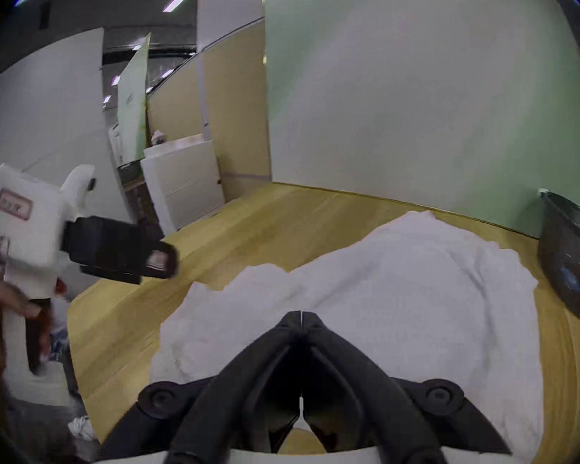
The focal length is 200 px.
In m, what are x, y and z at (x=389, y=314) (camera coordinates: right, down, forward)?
(0.127, 0.107, 0.225)

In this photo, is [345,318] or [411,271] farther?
[411,271]

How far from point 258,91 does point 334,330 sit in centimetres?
76.7

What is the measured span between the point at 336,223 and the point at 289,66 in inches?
20.58

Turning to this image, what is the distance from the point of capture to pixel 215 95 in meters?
0.73

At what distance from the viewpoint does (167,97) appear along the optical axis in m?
0.95

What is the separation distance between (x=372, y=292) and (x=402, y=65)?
0.55 m

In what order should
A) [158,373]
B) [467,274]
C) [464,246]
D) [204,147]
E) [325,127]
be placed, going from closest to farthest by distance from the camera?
1. [158,373]
2. [467,274]
3. [464,246]
4. [325,127]
5. [204,147]

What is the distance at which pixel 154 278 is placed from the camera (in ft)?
1.08

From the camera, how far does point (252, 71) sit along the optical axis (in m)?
0.59

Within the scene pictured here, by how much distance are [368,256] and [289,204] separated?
11.90 inches

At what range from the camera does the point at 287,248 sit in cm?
38.8

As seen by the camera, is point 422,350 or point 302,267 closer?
point 422,350

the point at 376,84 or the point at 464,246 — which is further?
the point at 376,84

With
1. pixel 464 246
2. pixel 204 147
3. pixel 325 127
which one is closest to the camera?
pixel 464 246

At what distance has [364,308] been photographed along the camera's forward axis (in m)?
0.24

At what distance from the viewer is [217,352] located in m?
0.20

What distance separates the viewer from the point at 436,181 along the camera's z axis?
439 millimetres

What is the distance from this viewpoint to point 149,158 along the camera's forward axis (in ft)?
1.95

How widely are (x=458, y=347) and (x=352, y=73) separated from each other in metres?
0.64

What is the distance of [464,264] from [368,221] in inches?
9.32

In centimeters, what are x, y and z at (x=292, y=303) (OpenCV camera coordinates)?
(0.3, 9.5, 25.7)

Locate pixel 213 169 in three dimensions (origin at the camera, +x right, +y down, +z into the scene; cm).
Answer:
(-34.8, -28.2, 84.0)
